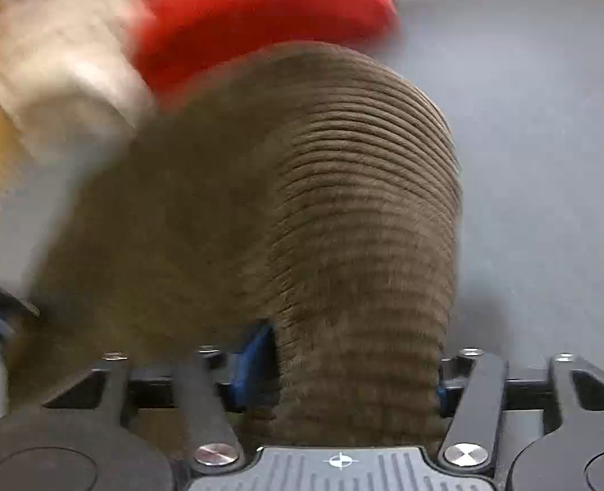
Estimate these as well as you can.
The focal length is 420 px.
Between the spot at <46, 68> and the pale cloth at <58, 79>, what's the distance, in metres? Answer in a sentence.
The actual distance between the spot at <46, 68> and the pale cloth at <58, 79> is close to 0.067 metres.
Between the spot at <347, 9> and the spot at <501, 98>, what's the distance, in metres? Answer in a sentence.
The actual distance between the spot at <347, 9> and the spot at <501, 98> is close to 0.369 metres.
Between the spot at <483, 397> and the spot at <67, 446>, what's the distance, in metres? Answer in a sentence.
The actual distance between the spot at <483, 397> and the spot at <67, 446> is close to 0.076 metres.
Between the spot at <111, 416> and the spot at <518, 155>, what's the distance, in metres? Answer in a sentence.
The actual distance between the spot at <111, 416> and the spot at <518, 155> is close to 0.477 metres.
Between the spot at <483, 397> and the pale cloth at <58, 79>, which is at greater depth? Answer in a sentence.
Of the two, the spot at <483, 397> and the pale cloth at <58, 79>, the farther is the pale cloth at <58, 79>.
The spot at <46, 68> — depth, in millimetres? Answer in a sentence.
The distance between the lens and the spot at <46, 68> is 888 millimetres.
